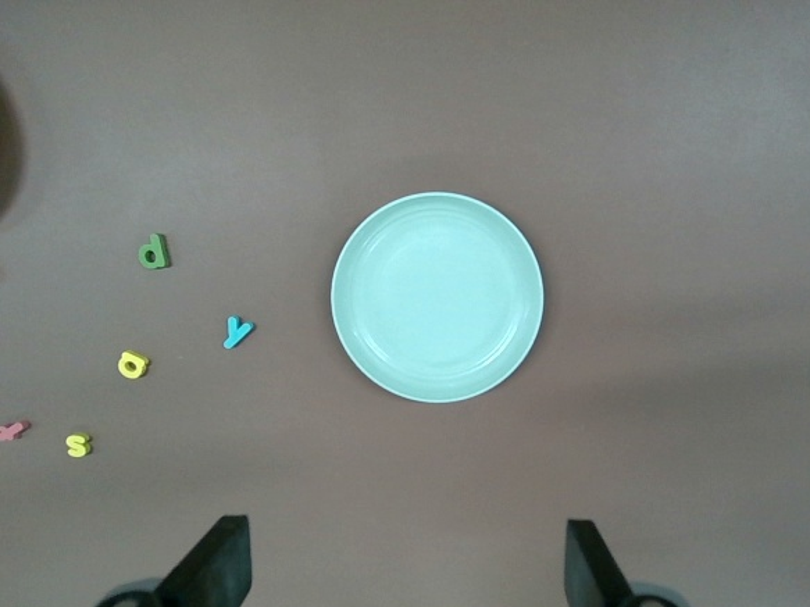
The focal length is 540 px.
**Question:** sideways and vertical correction to aim the gripper at the green plate at (x=436, y=297)?
**Answer:** In its own frame, the gripper should go toward the green plate at (x=436, y=297) by 3 mm right and 54 mm up.

**Question:** How far forward along the tool axis does the green plate at (x=436, y=297) sit relative to the gripper's fingertips?
**Answer:** Along the gripper's pointing direction, the green plate at (x=436, y=297) lies ahead of the fingertips by 369 mm.

